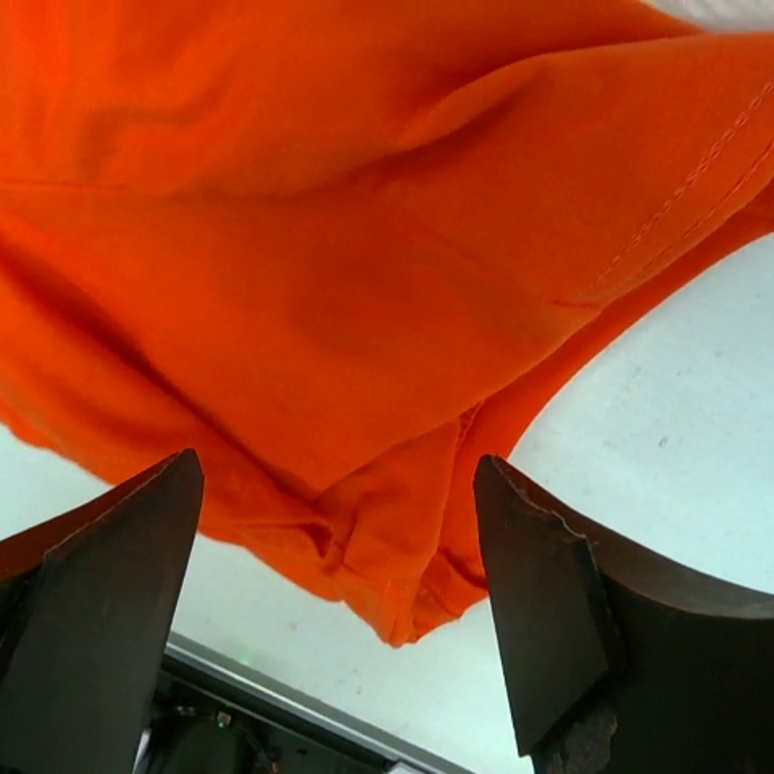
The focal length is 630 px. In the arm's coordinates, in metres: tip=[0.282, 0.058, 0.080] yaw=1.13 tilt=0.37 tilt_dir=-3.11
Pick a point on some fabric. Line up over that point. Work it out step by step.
Fabric: at (310, 242)
Spot straight below the gripper: (371, 366)
Error right in the picture: about -0.018 m
Error up in the picture: about 0.037 m
Picture right, in the arm's axes = (cos(yaw), sin(yaw)) = (cos(1.13), sin(1.13)) = (0.427, 0.904)
Picture up, in the arm's axes = (-sin(yaw), cos(yaw)) = (-0.904, 0.427)
Move = error right * picture right + error up * picture up = -0.018 * (0.427, 0.904) + 0.037 * (-0.904, 0.427) = (-0.041, 0.000) m
Goal = tip + move = (0.282, 0.058) + (-0.041, 0.000) = (0.241, 0.058) m
Length of the move = sqrt((-0.041)^2 + 0.000^2) = 0.041 m
Lined up to begin with (within 0.02 m)? 0.041 >= 0.02, so no
